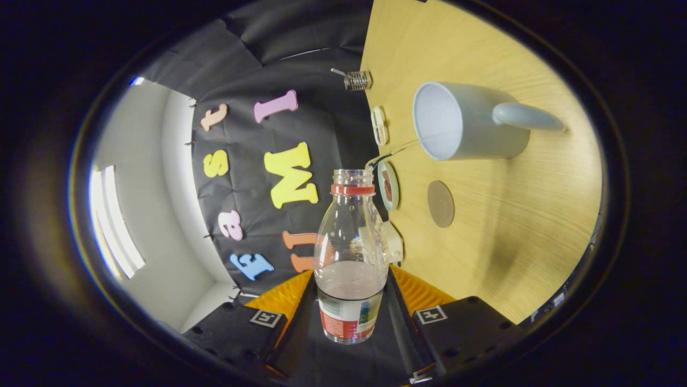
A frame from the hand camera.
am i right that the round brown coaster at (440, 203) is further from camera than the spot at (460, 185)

Yes

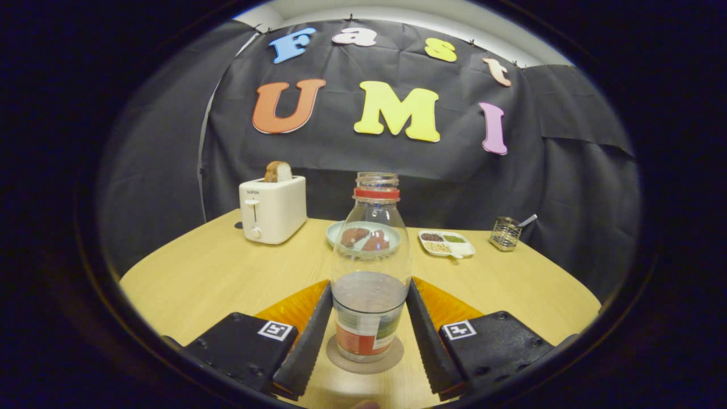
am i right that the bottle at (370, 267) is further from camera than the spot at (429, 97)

No

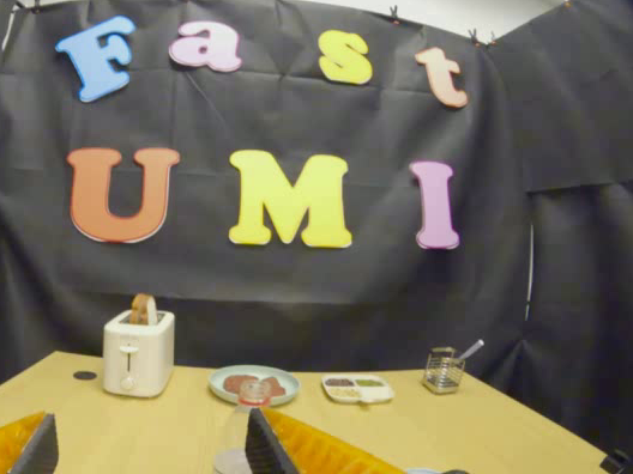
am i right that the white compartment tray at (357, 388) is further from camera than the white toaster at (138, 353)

Yes

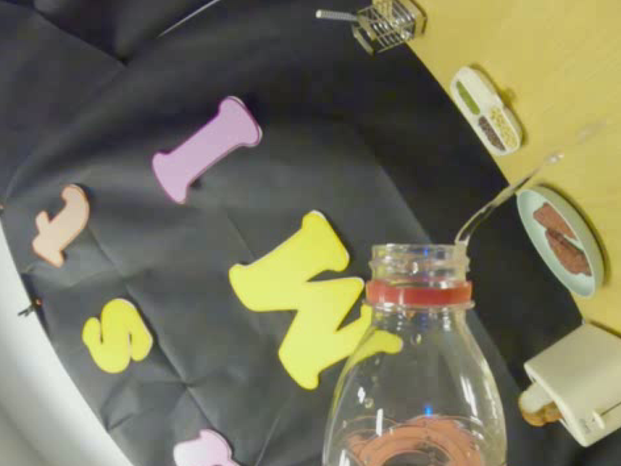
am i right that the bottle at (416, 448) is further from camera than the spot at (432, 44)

No

